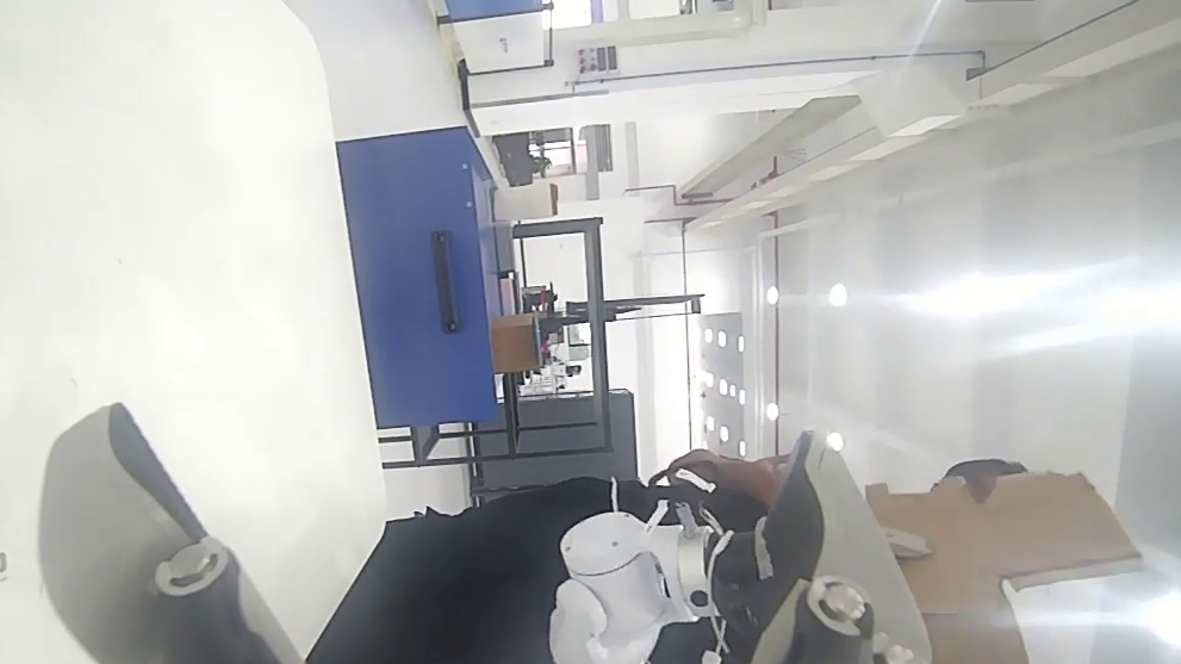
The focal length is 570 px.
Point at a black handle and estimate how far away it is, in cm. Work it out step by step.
Location: (440, 239)
Opposite edges: (441, 231), (450, 333)
Apparent size = √((450 − 441)² + (333 − 231)²) = 102 px
Physical size ≈ 13.7 cm
Depth = focal length × physical size ÷ apparent size = 570 × 13.7 ÷ 102 = 76.6 cm
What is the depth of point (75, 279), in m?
0.279
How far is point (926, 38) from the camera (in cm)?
476.6
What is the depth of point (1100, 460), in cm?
380.4
